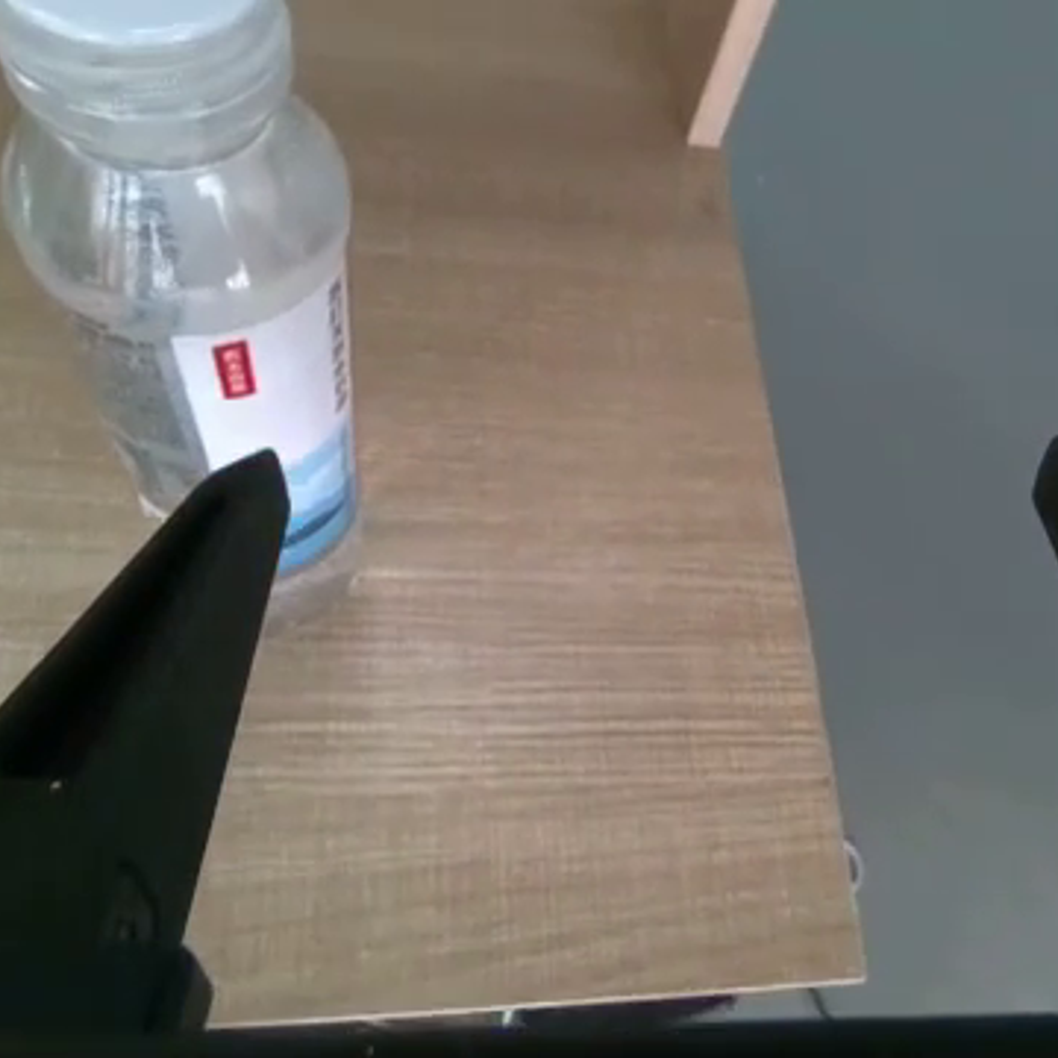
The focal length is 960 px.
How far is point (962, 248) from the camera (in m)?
1.506
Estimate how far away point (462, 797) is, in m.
0.278
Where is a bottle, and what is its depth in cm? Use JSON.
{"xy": [177, 180], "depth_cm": 15.8}
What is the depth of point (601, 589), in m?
0.316
